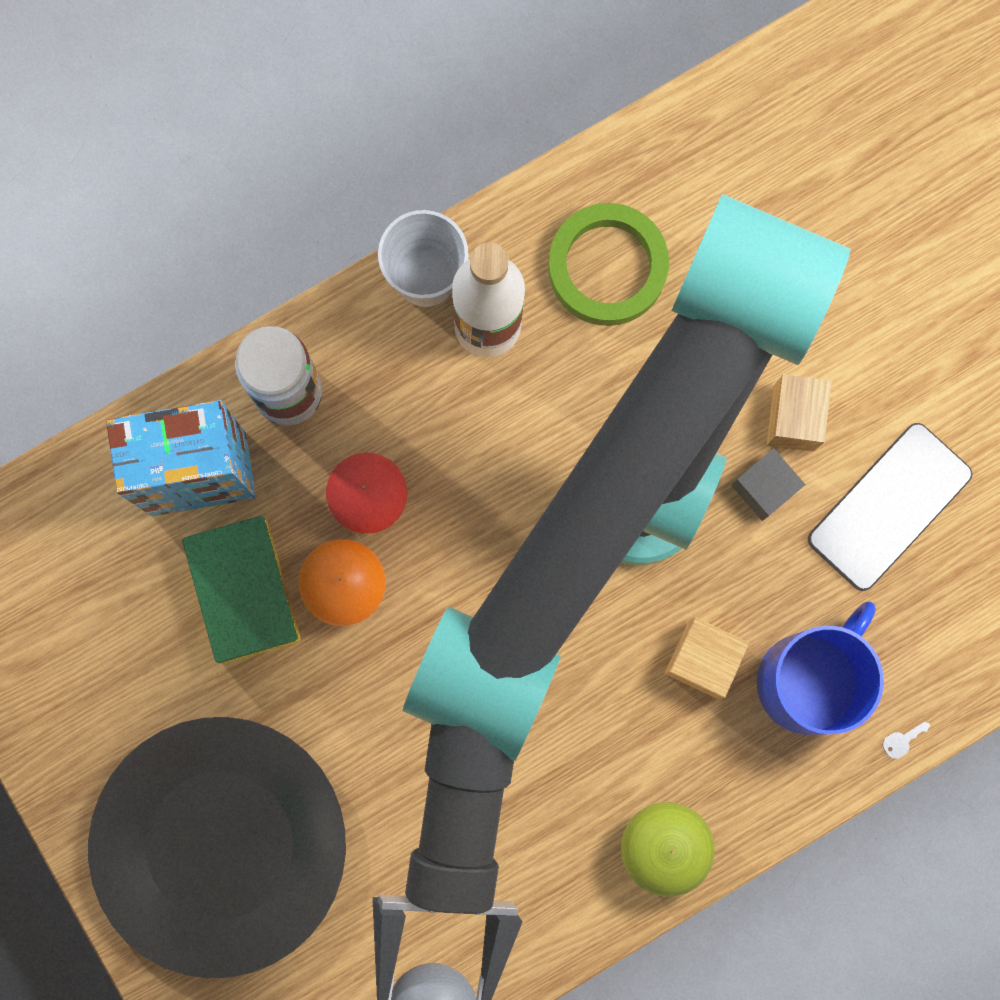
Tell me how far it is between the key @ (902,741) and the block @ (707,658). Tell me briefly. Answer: Measured point to point, the key @ (902,741) and the block @ (707,658) are 20 cm apart.
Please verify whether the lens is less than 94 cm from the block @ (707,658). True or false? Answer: False
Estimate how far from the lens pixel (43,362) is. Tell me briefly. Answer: Pixel (43,362) has a depth from the camera of 264 cm.
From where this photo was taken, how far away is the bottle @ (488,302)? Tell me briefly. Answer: The range from the camera to the bottle @ (488,302) is 154 cm.
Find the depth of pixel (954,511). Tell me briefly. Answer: Pixel (954,511) is at a depth of 170 cm.
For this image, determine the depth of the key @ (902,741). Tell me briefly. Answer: The key @ (902,741) lies at roughly 167 cm from the camera.
